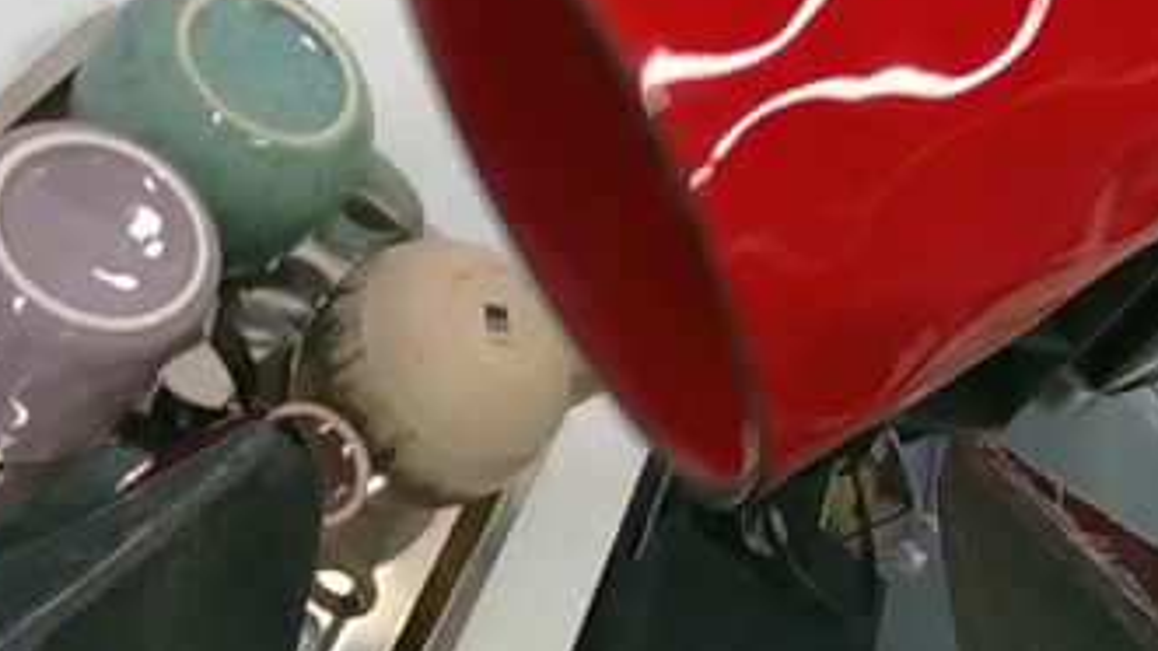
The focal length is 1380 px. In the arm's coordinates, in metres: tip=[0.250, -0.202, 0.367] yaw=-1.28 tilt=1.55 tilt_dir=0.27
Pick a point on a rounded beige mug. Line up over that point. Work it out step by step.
Rounded beige mug: pixel (449, 372)
Spot straight below the gripper: (621, 454)
Error right in the picture ≈ 0.115 m (measured in the arm's xy plane; from this camera angle, the point appears left of the landing spot)
Error up in the picture ≈ 0.198 m
Picture right, in the arm's axes = (cos(yaw), sin(yaw)) = (cos(-1.28), sin(-1.28)) = (0.287, -0.958)
Picture up, in the arm's axes = (-sin(yaw), cos(yaw)) = (0.958, 0.287)
Move = error right * picture right + error up * picture up = 0.115 * (0.287, -0.958) + 0.198 * (0.958, 0.287) = (0.223, -0.053) m
New position = tip + move = (0.250, -0.202) + (0.223, -0.053) = (0.473, -0.255) m
Distance to move = sqrt(0.223^2 + (-0.053)^2) = 0.229 m
Lined up already (within 0.02 m)? 0.229 >= 0.02, so no
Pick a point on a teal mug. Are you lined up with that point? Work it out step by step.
Teal mug: pixel (239, 89)
Spot straight below the gripper: (621, 454)
Error right in the picture ≈ 0.016 m (measured in the arm's xy plane; from this camera angle, the point appears left of the landing spot)
Error up in the picture ≈ 0.273 m
Picture right, in the arm's axes = (cos(yaw), sin(yaw)) = (cos(-1.28), sin(-1.28)) = (0.287, -0.958)
Picture up, in the arm's axes = (-sin(yaw), cos(yaw)) = (0.958, 0.287)
Move = error right * picture right + error up * picture up = 0.016 * (0.287, -0.958) + 0.273 * (0.958, 0.287) = (0.266, 0.063) m
New position = tip + move = (0.250, -0.202) + (0.266, 0.063) = (0.516, -0.139) m
Distance to move = sqrt(0.266^2 + 0.063^2) = 0.273 m
Lined up (within 0.02 m)? 0.273 >= 0.02, so no
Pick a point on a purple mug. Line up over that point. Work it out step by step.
Purple mug: pixel (47, 260)
Spot straight below the gripper: (621, 454)
Error right in the picture ≈ -0.023 m
Error up in the picture ≈ 0.176 m
Picture right, in the arm's axes = (cos(yaw), sin(yaw)) = (cos(-1.28), sin(-1.28)) = (0.287, -0.958)
Picture up, in the arm's axes = (-sin(yaw), cos(yaw)) = (0.958, 0.287)
Move = error right * picture right + error up * picture up = -0.023 * (0.287, -0.958) + 0.176 * (0.958, 0.287) = (0.162, 0.073) m
New position = tip + move = (0.250, -0.202) + (0.162, 0.073) = (0.412, -0.129) m
Distance to move = sqrt(0.162^2 + 0.073^2) = 0.178 m
Lined up already (within 0.02 m)? 0.178 >= 0.02, so no
